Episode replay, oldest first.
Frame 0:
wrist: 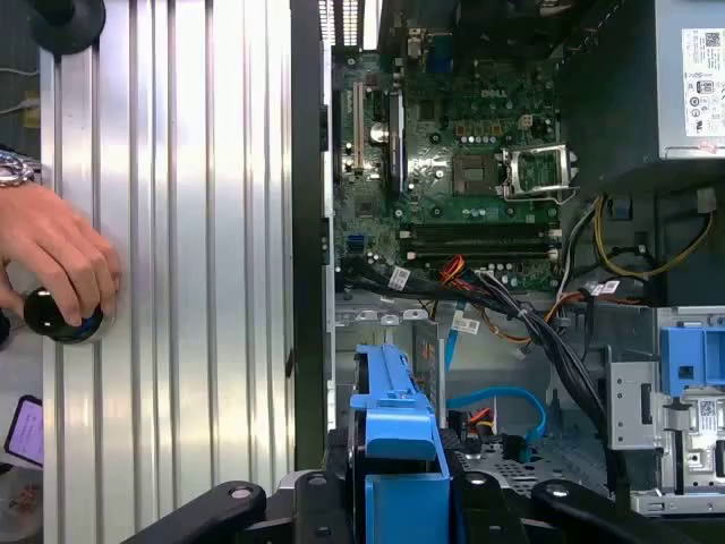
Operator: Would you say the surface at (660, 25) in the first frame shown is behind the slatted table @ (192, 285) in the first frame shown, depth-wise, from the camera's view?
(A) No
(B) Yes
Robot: (A) No
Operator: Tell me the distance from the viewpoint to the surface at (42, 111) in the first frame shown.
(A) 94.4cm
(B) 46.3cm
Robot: (B) 46.3cm
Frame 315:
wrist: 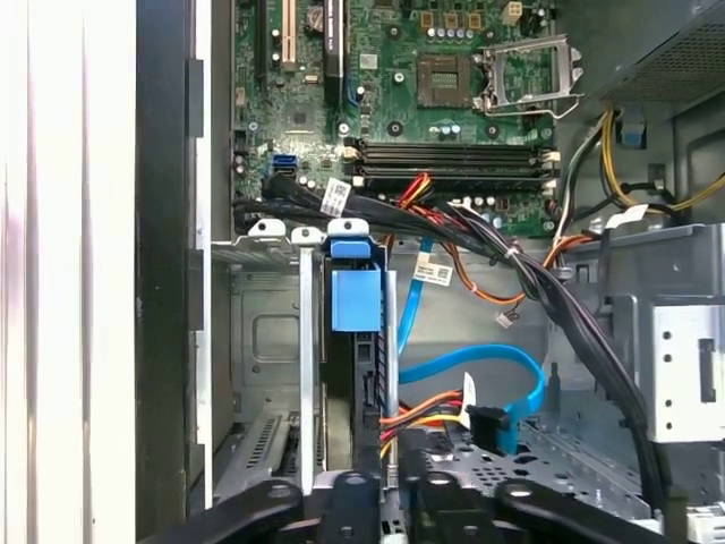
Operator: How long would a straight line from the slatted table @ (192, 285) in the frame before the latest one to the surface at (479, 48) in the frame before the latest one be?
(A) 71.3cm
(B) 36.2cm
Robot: (B) 36.2cm
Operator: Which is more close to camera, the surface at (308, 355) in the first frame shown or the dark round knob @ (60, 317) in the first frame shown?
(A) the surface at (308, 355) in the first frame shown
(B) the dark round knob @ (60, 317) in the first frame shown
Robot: (A) the surface at (308, 355) in the first frame shown
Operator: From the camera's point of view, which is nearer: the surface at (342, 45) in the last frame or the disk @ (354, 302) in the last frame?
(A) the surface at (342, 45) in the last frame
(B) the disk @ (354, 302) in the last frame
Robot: (B) the disk @ (354, 302) in the last frame
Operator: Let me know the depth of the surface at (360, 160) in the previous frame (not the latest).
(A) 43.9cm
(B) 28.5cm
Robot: (A) 43.9cm
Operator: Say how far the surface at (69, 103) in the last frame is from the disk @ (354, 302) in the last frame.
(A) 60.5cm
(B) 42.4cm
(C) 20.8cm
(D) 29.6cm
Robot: (D) 29.6cm
